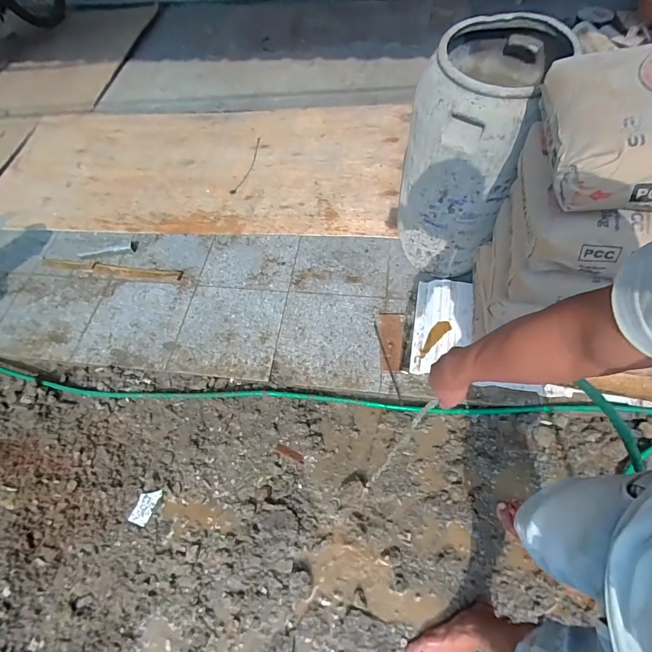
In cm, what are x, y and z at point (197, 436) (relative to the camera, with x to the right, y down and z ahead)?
(-44.1, 38.2, 131.9)

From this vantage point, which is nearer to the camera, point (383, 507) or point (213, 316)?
point (383, 507)

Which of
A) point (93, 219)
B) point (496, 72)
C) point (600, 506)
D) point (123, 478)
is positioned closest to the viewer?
point (600, 506)

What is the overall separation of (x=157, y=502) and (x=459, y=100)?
144.1 cm

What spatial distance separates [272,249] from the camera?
1660mm

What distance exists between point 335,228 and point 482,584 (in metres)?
1.357

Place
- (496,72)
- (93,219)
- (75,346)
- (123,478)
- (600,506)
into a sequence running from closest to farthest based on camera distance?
(600,506) < (496,72) < (123,478) < (75,346) < (93,219)

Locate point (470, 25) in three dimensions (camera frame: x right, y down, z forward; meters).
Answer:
(0.389, -0.811, 1.032)

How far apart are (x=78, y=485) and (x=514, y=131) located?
5.437ft

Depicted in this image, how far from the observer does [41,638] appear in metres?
1.102

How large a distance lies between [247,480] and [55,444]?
0.702 m

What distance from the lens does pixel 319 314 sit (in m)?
1.484

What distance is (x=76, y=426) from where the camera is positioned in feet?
4.483

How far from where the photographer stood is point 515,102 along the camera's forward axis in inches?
34.30

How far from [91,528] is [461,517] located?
1152 mm

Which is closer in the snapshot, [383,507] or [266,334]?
[383,507]

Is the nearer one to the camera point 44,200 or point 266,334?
point 266,334

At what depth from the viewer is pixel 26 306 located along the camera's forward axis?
158.8 centimetres

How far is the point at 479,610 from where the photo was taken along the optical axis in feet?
3.405

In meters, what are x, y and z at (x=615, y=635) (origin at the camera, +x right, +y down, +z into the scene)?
(0.314, 0.335, 0.414)

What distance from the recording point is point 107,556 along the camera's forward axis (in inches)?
46.26

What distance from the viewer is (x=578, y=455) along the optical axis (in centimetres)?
120.4

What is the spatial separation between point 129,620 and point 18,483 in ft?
1.946
